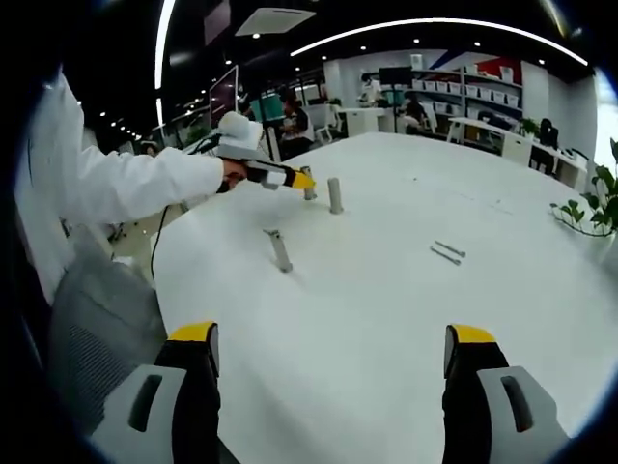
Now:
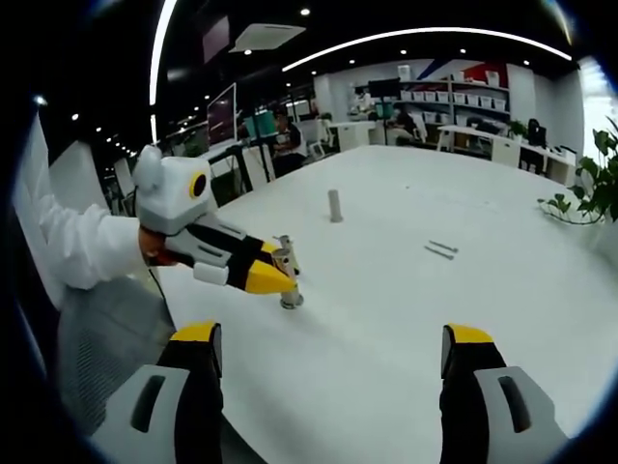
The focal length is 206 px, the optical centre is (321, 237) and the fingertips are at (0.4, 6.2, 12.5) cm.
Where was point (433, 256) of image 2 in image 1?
[439, 258]
